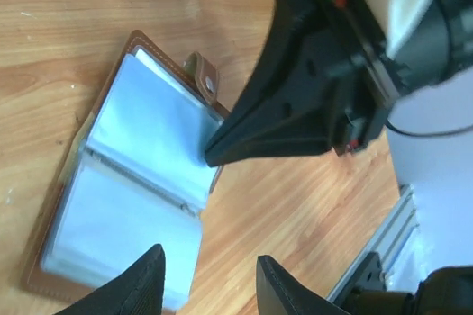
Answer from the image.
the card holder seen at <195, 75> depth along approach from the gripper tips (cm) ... 15.0
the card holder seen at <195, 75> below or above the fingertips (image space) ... above
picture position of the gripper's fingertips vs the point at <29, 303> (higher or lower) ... higher
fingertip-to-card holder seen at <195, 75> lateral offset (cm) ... 1.5 to the left
